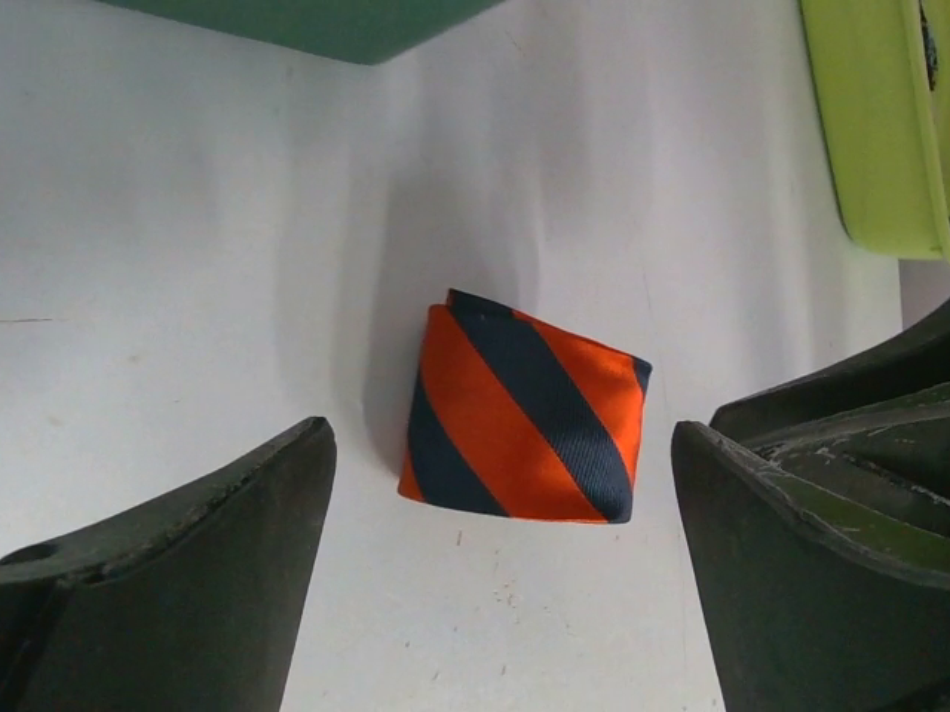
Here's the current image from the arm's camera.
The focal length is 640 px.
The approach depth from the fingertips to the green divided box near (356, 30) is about 12 cm.
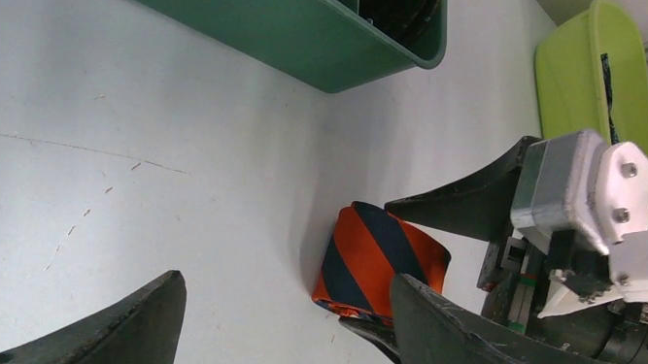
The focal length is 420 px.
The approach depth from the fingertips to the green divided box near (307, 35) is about 15 cm.
